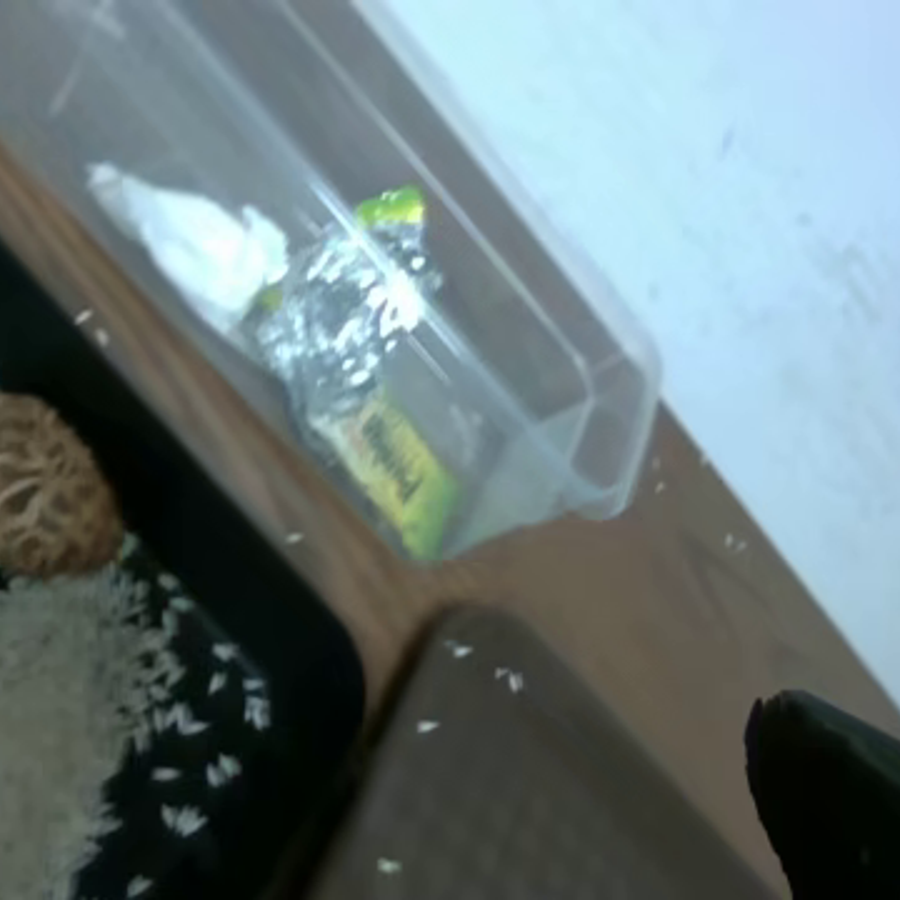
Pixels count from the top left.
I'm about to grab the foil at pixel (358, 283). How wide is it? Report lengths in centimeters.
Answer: 5.3cm
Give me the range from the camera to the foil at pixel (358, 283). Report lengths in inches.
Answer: 13.2in
